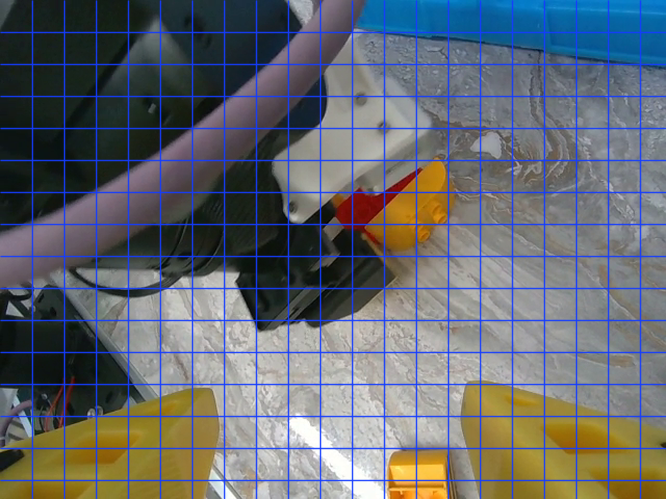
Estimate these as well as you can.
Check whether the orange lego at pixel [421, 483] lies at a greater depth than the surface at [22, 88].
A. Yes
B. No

A. Yes

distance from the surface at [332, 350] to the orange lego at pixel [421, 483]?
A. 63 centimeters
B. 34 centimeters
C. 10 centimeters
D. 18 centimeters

C. 10 centimeters

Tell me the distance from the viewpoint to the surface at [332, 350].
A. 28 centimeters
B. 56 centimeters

A. 28 centimeters

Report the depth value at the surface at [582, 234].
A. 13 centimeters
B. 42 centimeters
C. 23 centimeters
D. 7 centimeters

C. 23 centimeters

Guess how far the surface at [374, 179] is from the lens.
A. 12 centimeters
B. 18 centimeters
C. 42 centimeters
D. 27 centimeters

B. 18 centimeters

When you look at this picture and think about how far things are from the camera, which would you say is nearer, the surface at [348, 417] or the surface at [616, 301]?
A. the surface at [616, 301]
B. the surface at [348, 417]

A. the surface at [616, 301]

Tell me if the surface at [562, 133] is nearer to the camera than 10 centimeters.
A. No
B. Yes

A. No

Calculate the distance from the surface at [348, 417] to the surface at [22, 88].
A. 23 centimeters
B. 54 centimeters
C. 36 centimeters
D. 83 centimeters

A. 23 centimeters

